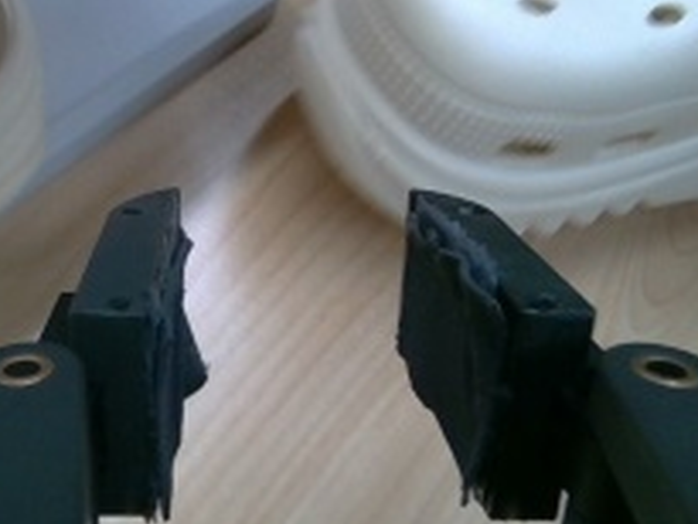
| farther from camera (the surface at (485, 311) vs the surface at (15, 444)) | The surface at (485, 311) |
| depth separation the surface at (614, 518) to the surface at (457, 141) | 12.4 centimetres |
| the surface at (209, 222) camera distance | 23.4 centimetres |
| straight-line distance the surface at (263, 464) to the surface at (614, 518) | 13.9 centimetres |
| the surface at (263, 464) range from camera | 20.4 centimetres |
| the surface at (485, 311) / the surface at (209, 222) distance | 16.1 centimetres |
